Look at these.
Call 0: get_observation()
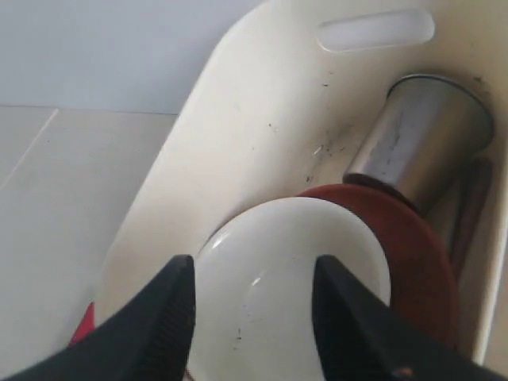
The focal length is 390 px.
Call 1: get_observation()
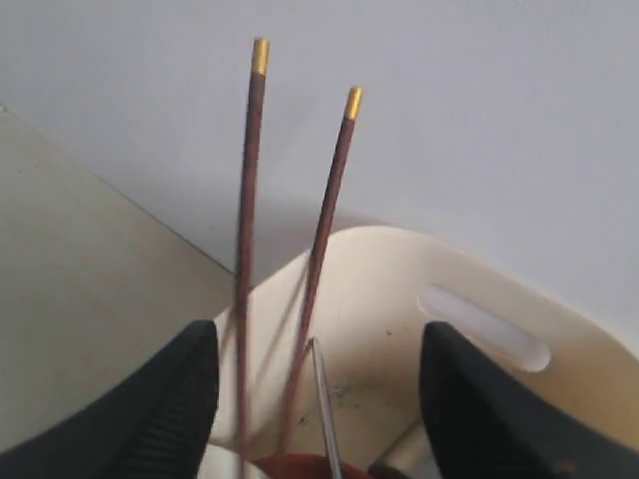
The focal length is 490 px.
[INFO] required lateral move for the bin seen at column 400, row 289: right
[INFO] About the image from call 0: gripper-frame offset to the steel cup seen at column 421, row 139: 11 cm to the right, 1 cm up, 15 cm forward
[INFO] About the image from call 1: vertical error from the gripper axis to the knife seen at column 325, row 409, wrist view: 16 cm down
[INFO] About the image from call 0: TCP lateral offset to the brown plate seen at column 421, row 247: 10 cm to the right
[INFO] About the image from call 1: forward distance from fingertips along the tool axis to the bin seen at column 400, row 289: 17 cm
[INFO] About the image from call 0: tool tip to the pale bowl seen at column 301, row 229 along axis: 13 cm
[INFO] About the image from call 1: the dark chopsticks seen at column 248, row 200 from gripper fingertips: 27 cm
